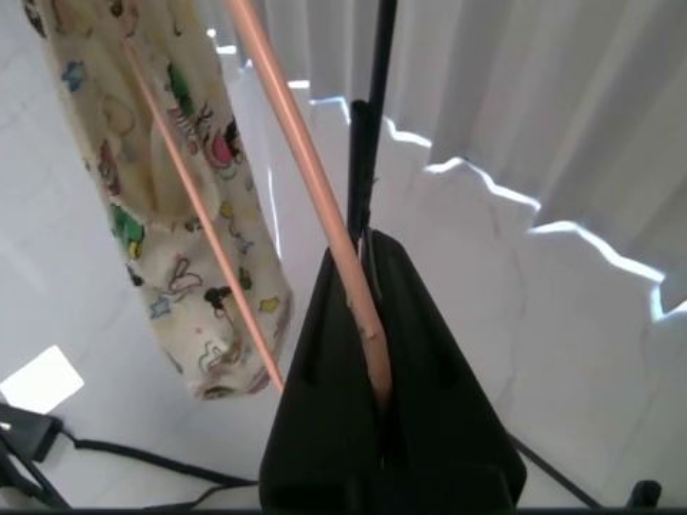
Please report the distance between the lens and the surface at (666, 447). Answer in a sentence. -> Measured from the camera, the surface at (666, 447) is 111.3 cm away.
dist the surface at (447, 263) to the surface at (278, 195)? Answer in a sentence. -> Taking depth into account, the surface at (447, 263) and the surface at (278, 195) are 58.5 cm apart.
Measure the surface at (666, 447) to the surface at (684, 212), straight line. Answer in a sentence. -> The distance from the surface at (666, 447) to the surface at (684, 212) is 57.7 cm.
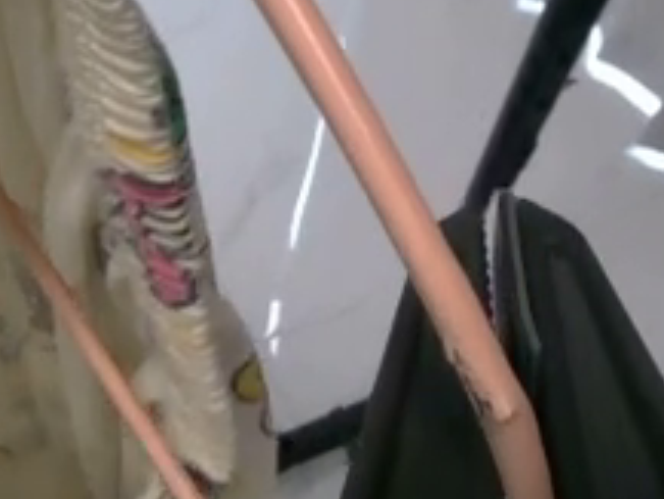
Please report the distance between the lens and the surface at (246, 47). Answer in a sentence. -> Measured from the camera, the surface at (246, 47) is 160.7 cm away.
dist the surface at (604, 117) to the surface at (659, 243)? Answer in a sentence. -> Taking depth into account, the surface at (604, 117) and the surface at (659, 243) are 26.0 cm apart.
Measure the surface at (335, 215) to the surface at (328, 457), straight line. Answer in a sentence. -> The distance from the surface at (335, 215) to the surface at (328, 457) is 37.8 cm.
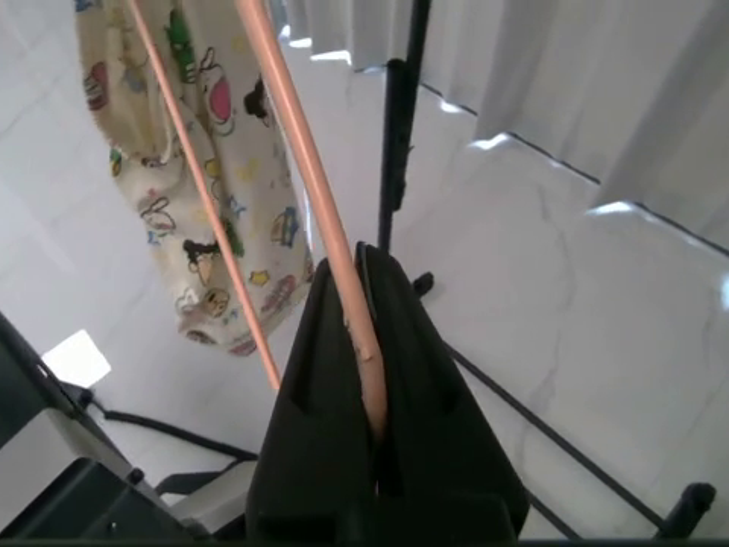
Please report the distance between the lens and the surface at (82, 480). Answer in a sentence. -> Measured from the camera, the surface at (82, 480) is 31.5 cm away.
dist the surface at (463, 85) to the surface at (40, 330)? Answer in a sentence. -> Taking depth into account, the surface at (463, 85) and the surface at (40, 330) are 143.6 cm apart.
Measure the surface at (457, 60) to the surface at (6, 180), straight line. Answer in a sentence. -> The distance from the surface at (457, 60) to the surface at (6, 180) is 149.2 cm.
